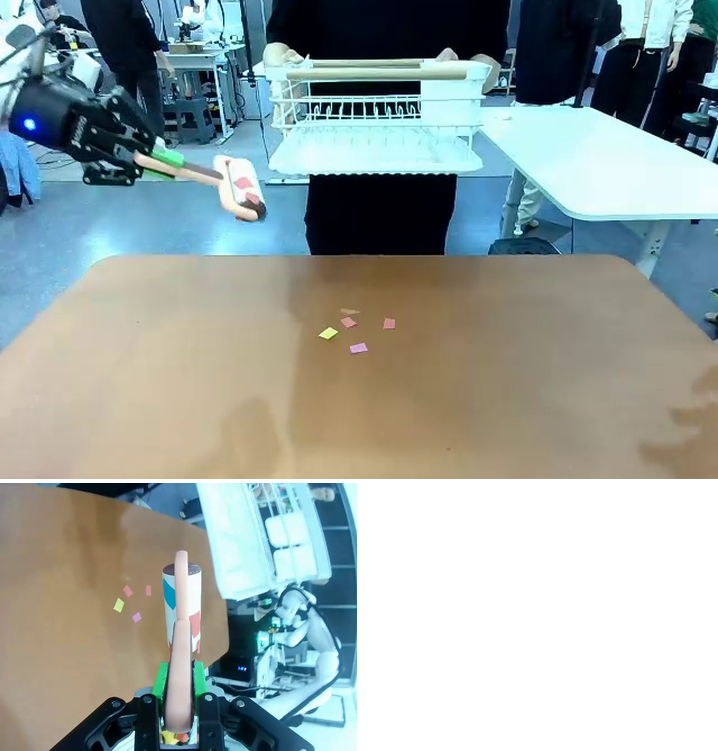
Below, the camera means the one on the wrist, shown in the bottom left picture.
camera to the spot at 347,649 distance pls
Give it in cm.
321
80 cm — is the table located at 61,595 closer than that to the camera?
yes
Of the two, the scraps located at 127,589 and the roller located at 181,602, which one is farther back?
scraps
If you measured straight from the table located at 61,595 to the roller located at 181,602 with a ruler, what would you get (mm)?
297
